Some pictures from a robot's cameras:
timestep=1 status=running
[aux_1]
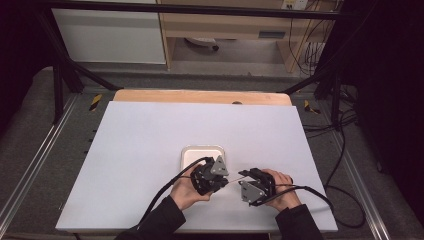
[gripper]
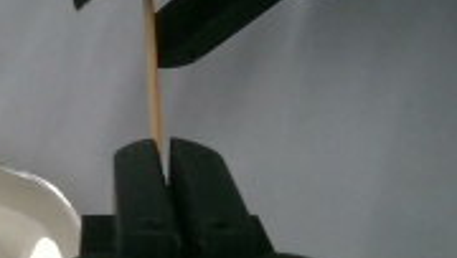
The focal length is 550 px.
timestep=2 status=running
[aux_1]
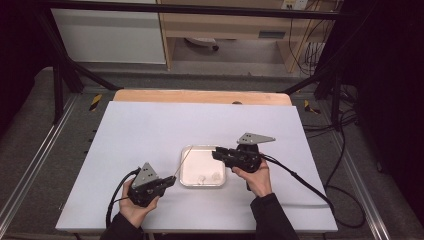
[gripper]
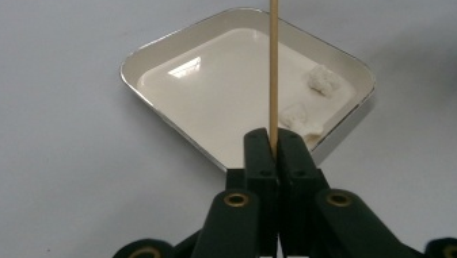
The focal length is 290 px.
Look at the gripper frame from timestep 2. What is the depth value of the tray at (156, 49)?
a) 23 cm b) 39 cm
a

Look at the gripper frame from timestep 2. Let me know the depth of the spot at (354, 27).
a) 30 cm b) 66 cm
a

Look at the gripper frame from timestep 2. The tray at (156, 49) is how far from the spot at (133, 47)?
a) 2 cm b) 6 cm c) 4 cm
c

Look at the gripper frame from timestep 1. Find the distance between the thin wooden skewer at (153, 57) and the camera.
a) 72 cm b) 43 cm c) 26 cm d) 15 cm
d

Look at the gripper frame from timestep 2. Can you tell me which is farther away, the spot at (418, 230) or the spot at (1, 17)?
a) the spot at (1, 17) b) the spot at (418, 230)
a

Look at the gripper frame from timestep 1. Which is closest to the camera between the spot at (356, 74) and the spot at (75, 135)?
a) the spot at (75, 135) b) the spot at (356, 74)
a

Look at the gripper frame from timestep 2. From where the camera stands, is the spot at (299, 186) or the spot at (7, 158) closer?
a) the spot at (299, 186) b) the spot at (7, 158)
a

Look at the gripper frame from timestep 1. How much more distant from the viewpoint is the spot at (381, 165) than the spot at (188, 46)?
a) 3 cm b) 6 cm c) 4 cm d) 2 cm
c

